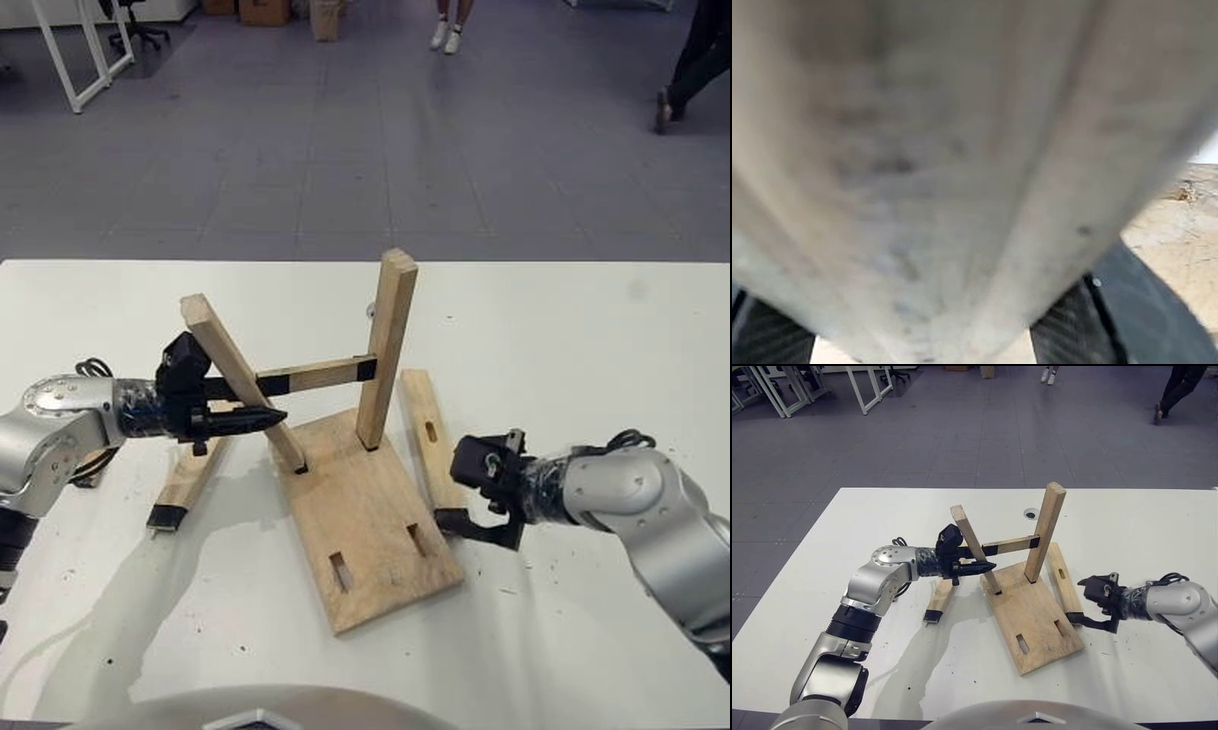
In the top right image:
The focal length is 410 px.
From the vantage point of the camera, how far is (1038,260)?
0.06 meters

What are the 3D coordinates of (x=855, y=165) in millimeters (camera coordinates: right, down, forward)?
(-11, -2, 38)

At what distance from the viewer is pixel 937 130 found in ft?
0.12

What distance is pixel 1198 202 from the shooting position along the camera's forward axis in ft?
0.62

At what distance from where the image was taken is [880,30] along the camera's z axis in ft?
0.10

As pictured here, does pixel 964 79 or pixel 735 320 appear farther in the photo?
pixel 735 320

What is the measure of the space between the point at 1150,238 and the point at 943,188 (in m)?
0.15

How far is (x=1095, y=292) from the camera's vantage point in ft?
0.21

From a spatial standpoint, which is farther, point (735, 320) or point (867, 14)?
point (735, 320)

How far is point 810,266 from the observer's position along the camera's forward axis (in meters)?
0.05

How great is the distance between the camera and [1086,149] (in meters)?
0.04

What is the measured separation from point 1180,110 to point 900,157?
0.98 inches

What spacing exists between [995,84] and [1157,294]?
0.155ft

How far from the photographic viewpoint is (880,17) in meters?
0.03

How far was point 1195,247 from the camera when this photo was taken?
17.2cm

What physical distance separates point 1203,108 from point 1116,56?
1.1 cm

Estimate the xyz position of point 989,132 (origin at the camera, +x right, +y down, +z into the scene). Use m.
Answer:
(0.001, -0.004, 0.036)

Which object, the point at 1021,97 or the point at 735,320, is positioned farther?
the point at 735,320

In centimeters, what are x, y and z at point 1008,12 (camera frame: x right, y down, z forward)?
(0.2, -1.2, 2.9)
